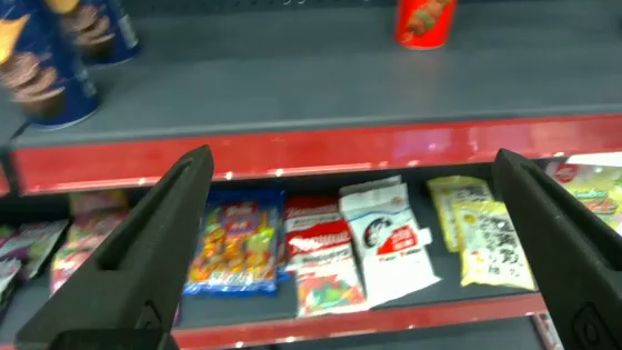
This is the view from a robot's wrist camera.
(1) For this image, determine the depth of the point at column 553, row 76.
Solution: That's 39.5 cm.
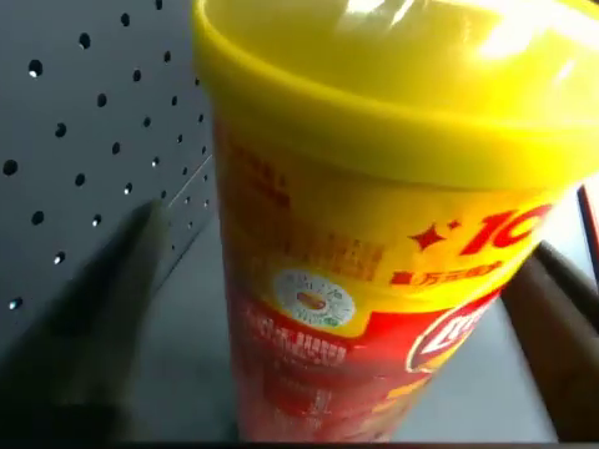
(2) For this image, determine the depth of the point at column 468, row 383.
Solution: That's 24.2 cm.
